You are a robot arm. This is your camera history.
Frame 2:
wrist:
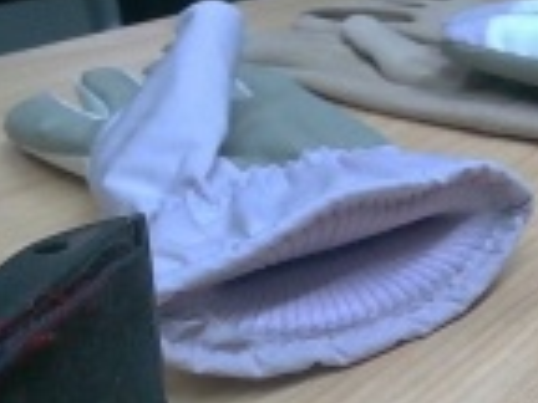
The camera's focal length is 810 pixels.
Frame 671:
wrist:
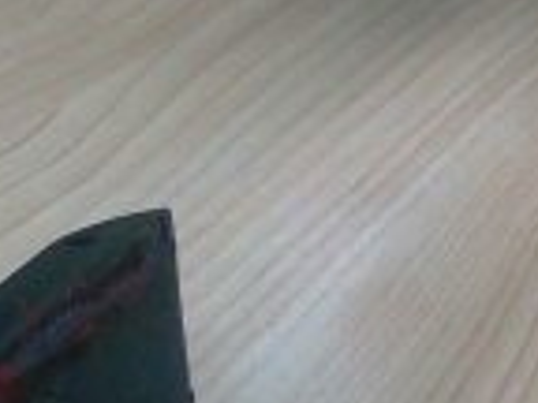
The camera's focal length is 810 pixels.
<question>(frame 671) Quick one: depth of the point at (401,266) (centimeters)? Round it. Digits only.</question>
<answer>16</answer>
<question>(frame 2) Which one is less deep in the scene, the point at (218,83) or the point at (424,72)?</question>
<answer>point at (218,83)</answer>
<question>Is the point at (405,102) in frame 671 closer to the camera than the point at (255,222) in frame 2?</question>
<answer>yes</answer>
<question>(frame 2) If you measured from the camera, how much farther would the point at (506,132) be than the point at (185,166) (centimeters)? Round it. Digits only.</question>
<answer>9</answer>
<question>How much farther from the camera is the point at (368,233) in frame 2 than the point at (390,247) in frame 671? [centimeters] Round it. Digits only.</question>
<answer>6</answer>
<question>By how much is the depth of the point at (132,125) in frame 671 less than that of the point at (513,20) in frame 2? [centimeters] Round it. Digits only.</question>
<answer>16</answer>
